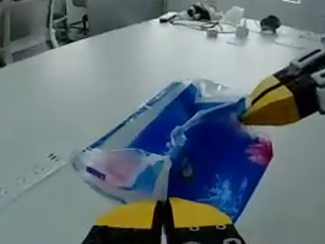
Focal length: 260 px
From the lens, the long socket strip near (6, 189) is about 376 millimetres away.
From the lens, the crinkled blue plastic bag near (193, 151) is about 160 millimetres away.
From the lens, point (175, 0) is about 2351 millimetres away.
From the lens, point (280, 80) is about 204 millimetres away.
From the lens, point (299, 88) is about 182 millimetres away.
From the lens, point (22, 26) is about 1585 millimetres away.
